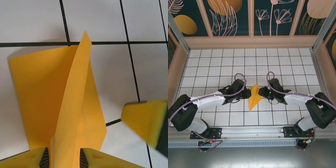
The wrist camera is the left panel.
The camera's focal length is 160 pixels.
Question: fingertips to the paper at (54, 95) under 19 cm? Answer in JSON.
Answer: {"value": true}

